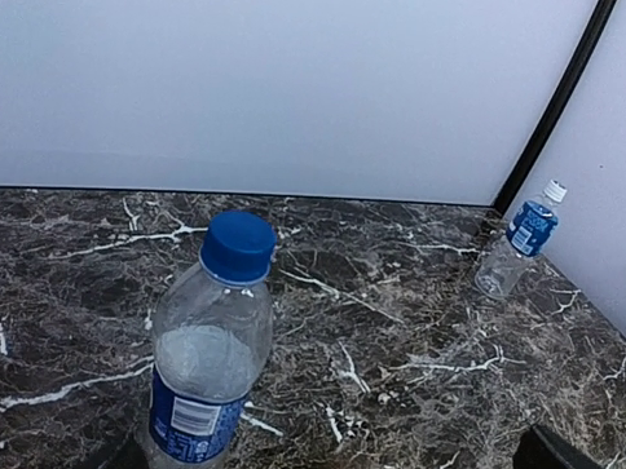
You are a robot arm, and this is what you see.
**A scan reads the image's pixels row by row starting from the bottom. Which does it reach first, the blue cap at (239, 242) or the bottle at (214, 315)?**
The bottle.

**If you push the bottle at (214, 315) toward the centre of the photo, on which side of it are you, left or right?**
Left.

